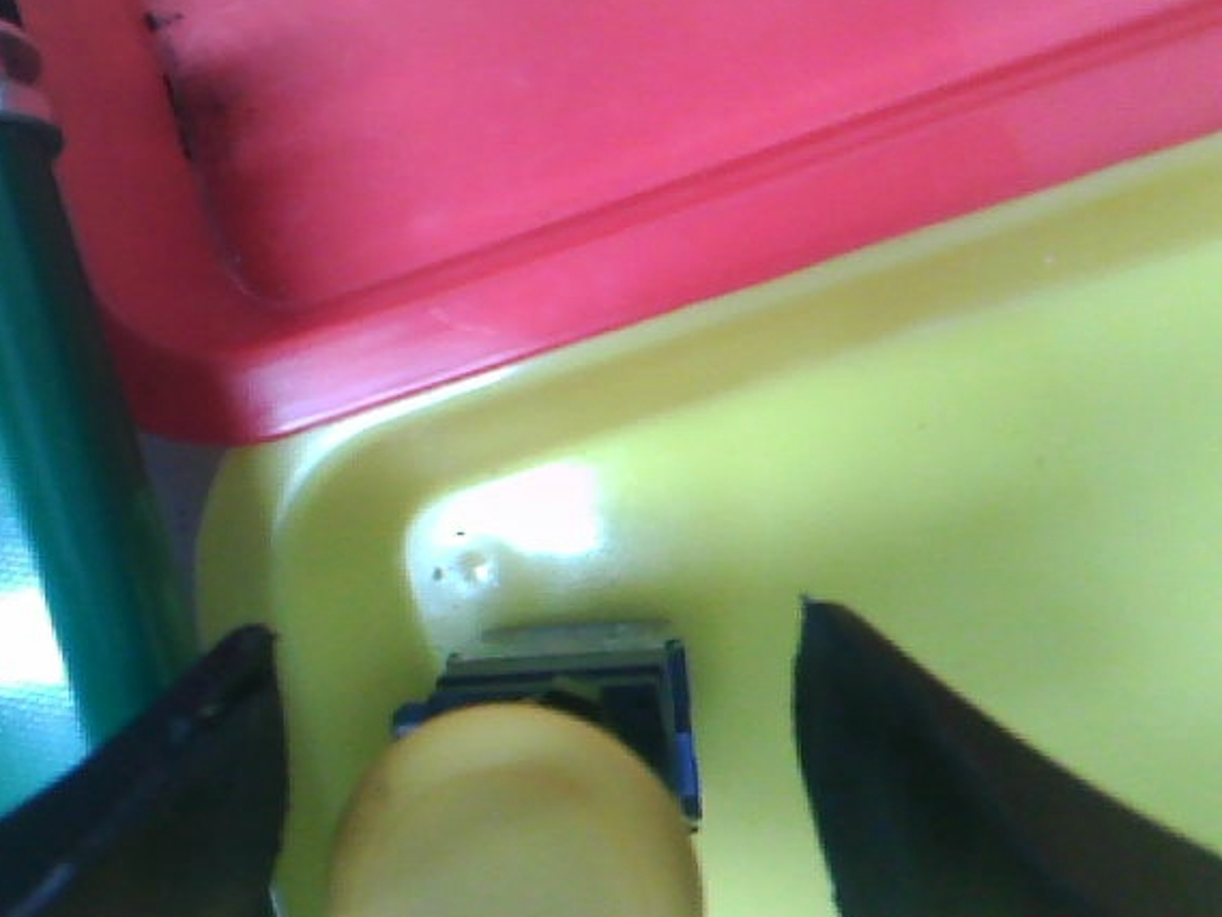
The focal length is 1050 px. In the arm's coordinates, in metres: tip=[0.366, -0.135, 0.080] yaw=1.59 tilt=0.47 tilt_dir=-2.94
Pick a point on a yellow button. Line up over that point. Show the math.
Yellow button: pixel (507, 830)
Where the gripper would land: (555, 698)
Error right in the image ~ -0.004 m
Error up in the image ~ -0.010 m
Image right, in the arm's axes = (cos(yaw), sin(yaw)) = (cos(1.59), sin(1.59)) = (-0.019, 1.000)
Image up, in the arm's axes = (-sin(yaw), cos(yaw)) = (-1.000, -0.019)
Move = error right * image right + error up * image up = -0.004 * (-0.019, 1.000) + (-0.010) * (-1.000, -0.019) = (0.010, -0.004) m
Goal = tip + move = (0.366, -0.135) + (0.010, -0.004) = (0.376, -0.139) m
Length of the move = sqrt(0.010**2 + (-0.004)**2) = 0.011 m
Lined up already (within 0.02 m)? 0.011 < 0.02, so yes
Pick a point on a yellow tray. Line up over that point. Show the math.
Yellow tray: pixel (952, 432)
Where the gripper would land: (555, 698)
Error right in the image ~ 0.061 m
Error up in the image ~ 0.032 m
Image right, in the arm's axes = (cos(yaw), sin(yaw)) = (cos(1.59), sin(1.59)) = (-0.019, 1.000)
Image up, in the arm's axes = (-sin(yaw), cos(yaw)) = (-1.000, -0.019)
Move = error right * image right + error up * image up = 0.061 * (-0.019, 1.000) + 0.032 * (-1.000, -0.019) = (-0.033, 0.060) m
Goal = tip + move = (0.366, -0.135) + (-0.033, 0.060) = (0.333, -0.075) m
Length of the move = sqrt((-0.033)**2 + 0.060**2) = 0.068 m
Lined up already (within 0.02 m)? 0.068 >= 0.02, so no
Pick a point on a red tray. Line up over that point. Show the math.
Red tray: pixel (479, 142)
Where the gripper would land: (555, 698)
Error right in the image ~ -0.016 m
Error up in the image ~ 0.085 m
Image right, in the arm's axes = (cos(yaw), sin(yaw)) = (cos(1.59), sin(1.59)) = (-0.019, 1.000)
Image up, in the arm's axes = (-sin(yaw), cos(yaw)) = (-1.000, -0.019)
Move = error right * image right + error up * image up = -0.016 * (-0.019, 1.000) + 0.085 * (-1.000, -0.019) = (-0.085, -0.018) m
Goal = tip + move = (0.366, -0.135) + (-0.085, -0.018) = (0.281, -0.153) m
Length of the move = sqrt((-0.085)**2 + (-0.018)**2) = 0.087 m
Lined up already (within 0.02 m)? 0.087 >= 0.02, so no
